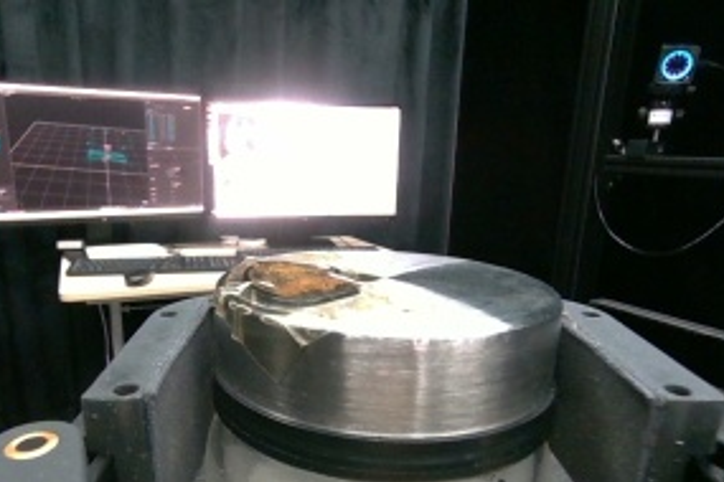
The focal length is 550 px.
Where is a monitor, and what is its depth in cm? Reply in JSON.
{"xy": [87, 153], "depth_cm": 169.3}
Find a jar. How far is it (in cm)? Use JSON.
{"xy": [387, 348], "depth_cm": 7.0}
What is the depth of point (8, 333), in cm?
188.2
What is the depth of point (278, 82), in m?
2.061
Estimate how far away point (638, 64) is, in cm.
117.9
